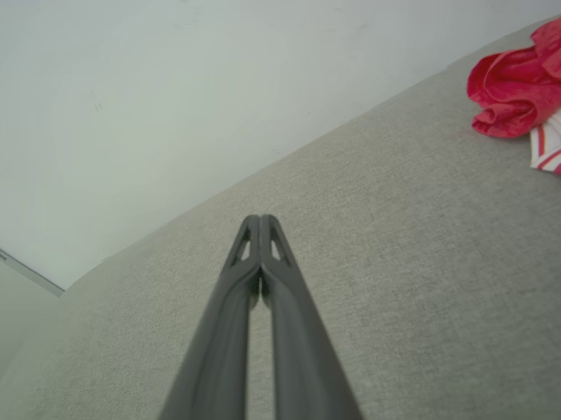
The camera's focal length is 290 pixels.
Q1. What distance is the point at (370, 31) from the camera at?
A1. 20.7 inches

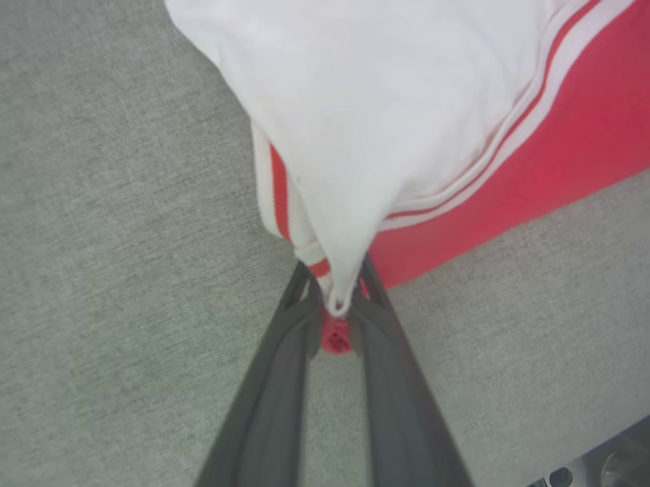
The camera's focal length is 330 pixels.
Q2. What distance is the point at (92, 302) from the camera at?
A2. 5.1 inches

